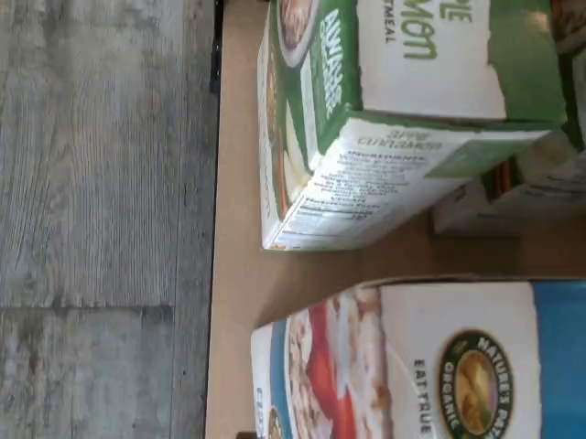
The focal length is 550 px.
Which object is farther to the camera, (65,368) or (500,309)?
(65,368)

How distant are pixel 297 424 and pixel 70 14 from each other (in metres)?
0.388

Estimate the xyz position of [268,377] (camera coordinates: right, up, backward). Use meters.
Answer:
(-0.015, -0.071, -0.266)

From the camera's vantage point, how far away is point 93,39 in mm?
444

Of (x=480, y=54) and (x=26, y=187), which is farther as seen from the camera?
(x=26, y=187)

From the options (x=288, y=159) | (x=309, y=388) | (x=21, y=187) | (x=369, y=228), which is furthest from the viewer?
(x=21, y=187)

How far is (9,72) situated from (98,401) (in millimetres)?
258

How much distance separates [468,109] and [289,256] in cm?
20.5

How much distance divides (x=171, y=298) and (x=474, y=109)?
302mm

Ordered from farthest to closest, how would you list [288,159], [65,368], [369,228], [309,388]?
[65,368] > [369,228] > [288,159] > [309,388]

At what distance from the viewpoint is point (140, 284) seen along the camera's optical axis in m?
0.404

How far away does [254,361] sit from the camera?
0.311 meters

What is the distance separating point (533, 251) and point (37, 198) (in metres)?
0.352

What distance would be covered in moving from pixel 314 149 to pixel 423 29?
0.049 m

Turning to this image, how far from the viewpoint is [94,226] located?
0.409 meters

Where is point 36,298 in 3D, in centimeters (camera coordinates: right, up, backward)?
(-18.6, -4.9, -39.1)

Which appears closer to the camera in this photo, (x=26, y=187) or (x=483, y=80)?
(x=483, y=80)

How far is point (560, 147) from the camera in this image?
227 millimetres

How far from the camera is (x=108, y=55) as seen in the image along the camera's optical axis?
44.3 centimetres

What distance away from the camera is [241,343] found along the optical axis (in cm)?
32.8

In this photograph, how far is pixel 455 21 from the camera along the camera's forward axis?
157 mm

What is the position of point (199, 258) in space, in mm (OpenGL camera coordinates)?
(-76, -22, -414)

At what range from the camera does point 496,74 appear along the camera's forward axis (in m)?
0.156
